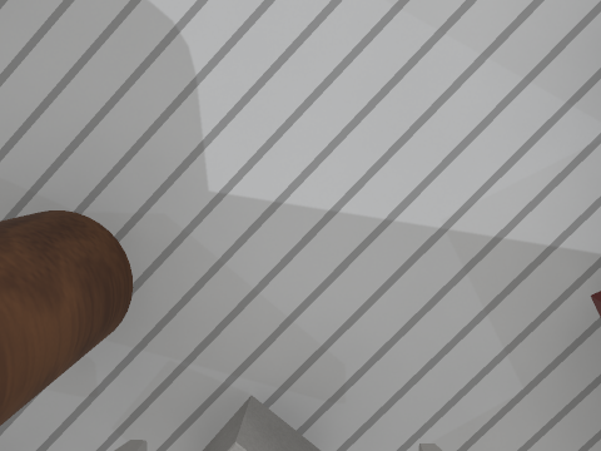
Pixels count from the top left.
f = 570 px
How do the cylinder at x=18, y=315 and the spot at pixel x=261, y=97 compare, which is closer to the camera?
the cylinder at x=18, y=315
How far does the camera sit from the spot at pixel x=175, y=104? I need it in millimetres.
about 153 mm
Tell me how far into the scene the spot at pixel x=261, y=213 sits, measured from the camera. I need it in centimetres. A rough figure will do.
about 16 cm
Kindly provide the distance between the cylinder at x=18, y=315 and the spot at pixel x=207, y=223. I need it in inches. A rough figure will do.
about 2 in
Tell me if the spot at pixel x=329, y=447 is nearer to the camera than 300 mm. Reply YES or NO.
YES
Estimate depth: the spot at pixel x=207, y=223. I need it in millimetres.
about 157 mm
